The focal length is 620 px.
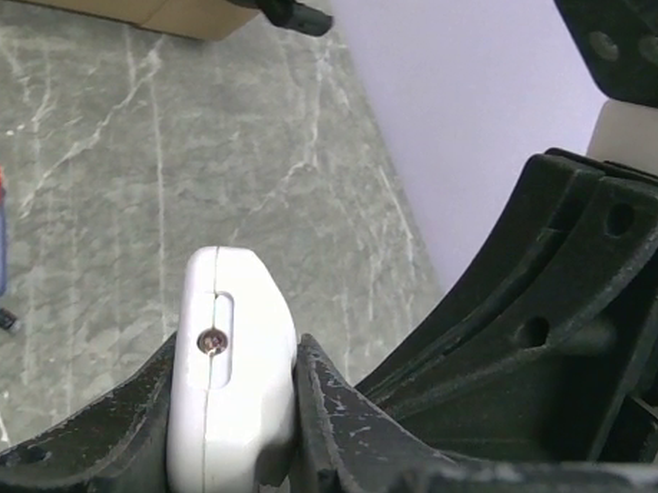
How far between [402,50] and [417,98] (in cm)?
6.8

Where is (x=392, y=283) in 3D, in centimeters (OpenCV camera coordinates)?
(7.2, 4.4, 73.7)

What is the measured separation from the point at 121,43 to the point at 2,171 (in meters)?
0.180

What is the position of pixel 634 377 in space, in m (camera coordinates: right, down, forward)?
(0.073, 0.032, 0.154)

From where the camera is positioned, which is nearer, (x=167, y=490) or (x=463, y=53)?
(x=167, y=490)

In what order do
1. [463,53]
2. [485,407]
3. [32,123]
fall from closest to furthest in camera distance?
1. [485,407]
2. [32,123]
3. [463,53]

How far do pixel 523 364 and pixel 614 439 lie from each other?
0.099 ft

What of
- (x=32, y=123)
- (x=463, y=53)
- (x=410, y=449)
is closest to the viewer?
(x=410, y=449)

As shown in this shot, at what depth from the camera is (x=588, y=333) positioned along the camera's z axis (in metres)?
0.152

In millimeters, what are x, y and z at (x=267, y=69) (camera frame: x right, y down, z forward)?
(-69, -193, 681)

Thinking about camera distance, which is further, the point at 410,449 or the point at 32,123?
the point at 32,123

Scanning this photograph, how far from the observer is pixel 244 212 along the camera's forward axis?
1.872 feet

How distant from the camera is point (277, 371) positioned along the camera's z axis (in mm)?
98

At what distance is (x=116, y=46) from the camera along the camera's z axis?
0.512 m

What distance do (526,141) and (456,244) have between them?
0.157 m

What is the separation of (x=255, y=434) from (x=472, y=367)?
0.263 feet

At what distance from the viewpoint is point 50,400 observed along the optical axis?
36.4 centimetres

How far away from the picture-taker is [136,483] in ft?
0.232

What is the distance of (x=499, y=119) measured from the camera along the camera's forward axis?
796 mm

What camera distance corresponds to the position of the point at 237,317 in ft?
0.334

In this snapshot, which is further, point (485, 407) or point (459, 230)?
point (459, 230)

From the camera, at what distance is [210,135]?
568mm

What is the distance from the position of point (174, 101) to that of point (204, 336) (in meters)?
0.485
